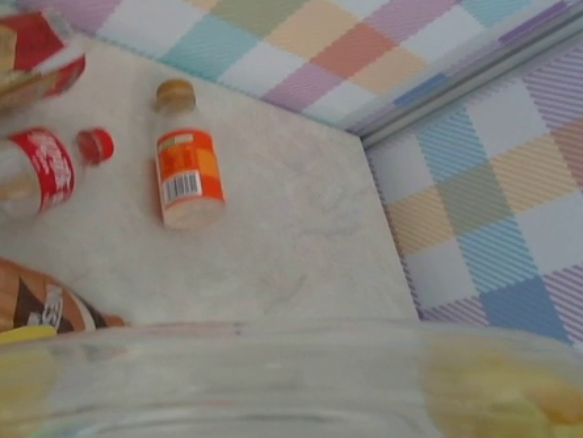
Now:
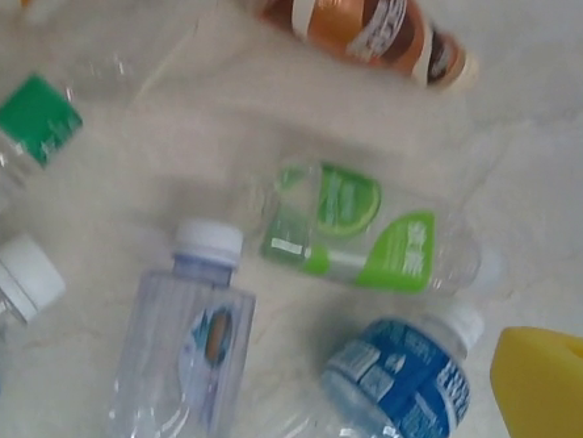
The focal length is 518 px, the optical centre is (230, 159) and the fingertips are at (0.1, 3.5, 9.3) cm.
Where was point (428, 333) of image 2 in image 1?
out of view
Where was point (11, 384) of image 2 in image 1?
out of view
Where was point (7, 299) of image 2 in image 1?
out of view
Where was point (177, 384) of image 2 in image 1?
out of view
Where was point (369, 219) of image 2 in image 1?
out of view
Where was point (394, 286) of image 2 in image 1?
out of view
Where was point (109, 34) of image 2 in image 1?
out of view
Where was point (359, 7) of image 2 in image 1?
[8, 321]
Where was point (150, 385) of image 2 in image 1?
out of view
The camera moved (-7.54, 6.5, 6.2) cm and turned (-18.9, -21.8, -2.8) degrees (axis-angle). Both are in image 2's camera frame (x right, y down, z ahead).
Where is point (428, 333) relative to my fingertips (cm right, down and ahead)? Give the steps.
Match in image 1: out of view, so can't triangulate
Depth by eye ~ 28.2 cm
Right of the camera = (x - centre x) * depth / focal length = (428 - 230) * 28.2 / 518 = 10.8 cm
Down from the camera = (y - centre y) * depth / focal length = (333 - 159) * 28.2 / 518 = 9.5 cm
Offset = (right, down, depth) - fingertips = (10.8, 9.5, 28.2) - (0.1, 3.5, 9.3) = (10.7, 6.0, 18.9) cm
Between the fingers? no
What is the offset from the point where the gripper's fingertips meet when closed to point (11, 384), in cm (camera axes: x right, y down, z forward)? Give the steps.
Match in image 1: out of view, so can't triangulate
Depth by eye ~ 23.3 cm
Right of the camera ~ -10.0 cm
Down from the camera ~ 10.2 cm
Offset = (right, down, depth) - fingertips = (-10.0, 10.2, 23.3) - (0.1, 3.5, 9.3) = (-10.1, 6.7, 14.0) cm
Between the fingers? no
